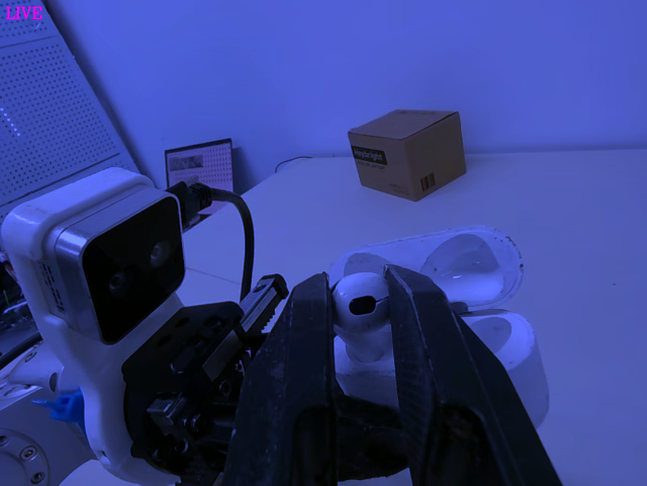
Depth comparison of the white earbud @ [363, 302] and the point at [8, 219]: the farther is the point at [8, 219].
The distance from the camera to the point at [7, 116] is 112 cm.
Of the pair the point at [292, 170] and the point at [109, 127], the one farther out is the point at [109, 127].
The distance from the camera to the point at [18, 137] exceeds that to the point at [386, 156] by 58 cm.
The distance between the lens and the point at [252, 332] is 17 cm.
